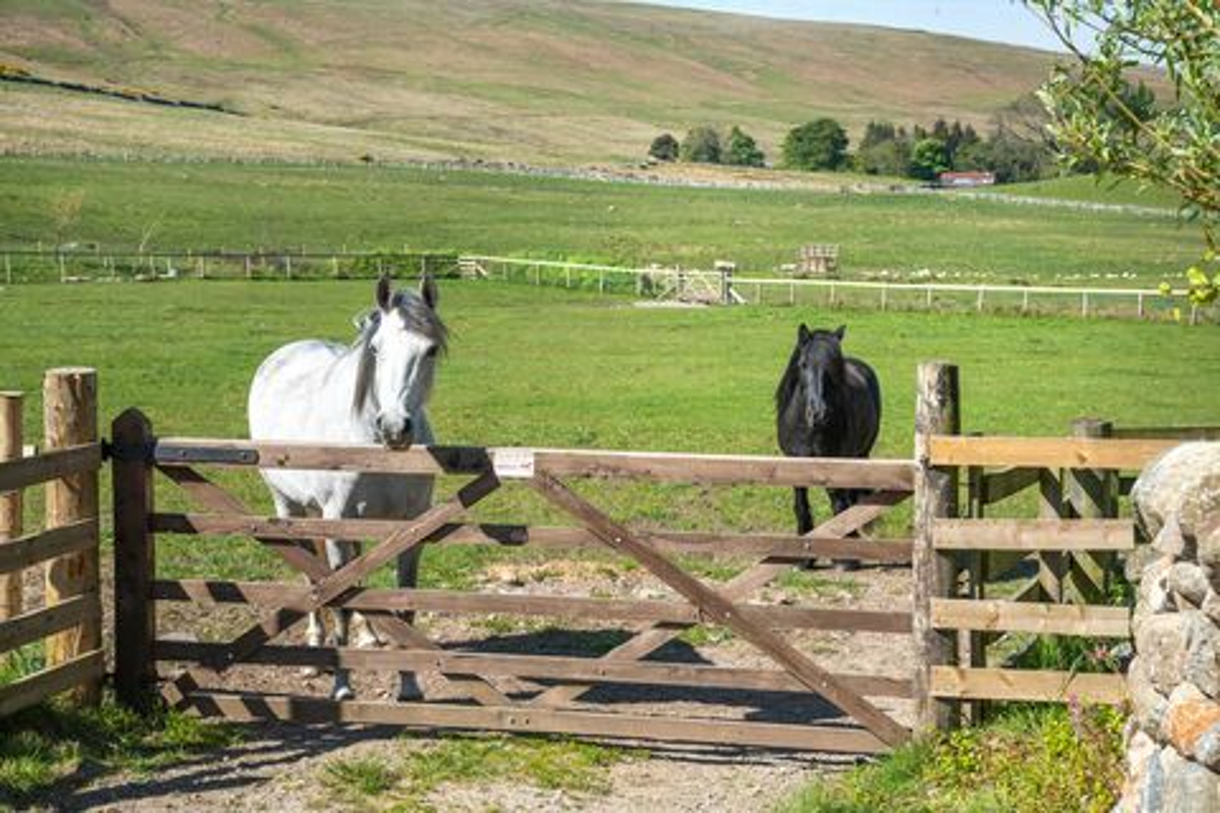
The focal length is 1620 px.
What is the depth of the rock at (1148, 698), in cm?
625.0
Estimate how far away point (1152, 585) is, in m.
6.242
